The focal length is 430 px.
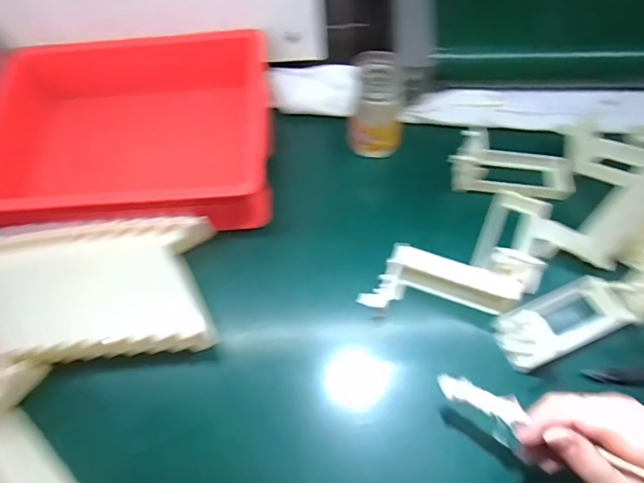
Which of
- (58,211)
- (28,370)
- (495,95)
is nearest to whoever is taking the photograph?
(28,370)

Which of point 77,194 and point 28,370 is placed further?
point 77,194

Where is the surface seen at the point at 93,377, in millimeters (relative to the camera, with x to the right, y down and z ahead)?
(-248, 148, 462)

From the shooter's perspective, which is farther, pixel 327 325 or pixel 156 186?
pixel 327 325

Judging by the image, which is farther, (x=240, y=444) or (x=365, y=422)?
(x=365, y=422)

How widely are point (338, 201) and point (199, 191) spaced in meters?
0.194

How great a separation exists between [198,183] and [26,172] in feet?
0.671

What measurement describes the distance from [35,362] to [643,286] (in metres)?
0.596

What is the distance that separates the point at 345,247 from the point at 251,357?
0.195 m

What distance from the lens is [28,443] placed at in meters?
0.401

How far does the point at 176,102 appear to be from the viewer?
0.553 meters

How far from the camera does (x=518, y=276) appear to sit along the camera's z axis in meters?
0.419

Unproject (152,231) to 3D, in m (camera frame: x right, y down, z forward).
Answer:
(-0.187, -0.011, 0.470)

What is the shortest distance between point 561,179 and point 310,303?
35.4 cm

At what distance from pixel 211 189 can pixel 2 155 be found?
251 mm

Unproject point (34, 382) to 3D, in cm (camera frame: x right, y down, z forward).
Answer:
(-28.8, 14.2, 42.6)

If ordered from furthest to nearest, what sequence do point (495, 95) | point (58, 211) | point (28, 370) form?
1. point (495, 95)
2. point (58, 211)
3. point (28, 370)

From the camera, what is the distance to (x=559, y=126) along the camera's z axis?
0.507m

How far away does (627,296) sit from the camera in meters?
0.436

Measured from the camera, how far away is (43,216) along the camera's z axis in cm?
48.5

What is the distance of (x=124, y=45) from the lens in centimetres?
57.5

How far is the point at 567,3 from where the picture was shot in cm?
71.5

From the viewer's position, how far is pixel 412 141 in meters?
0.552
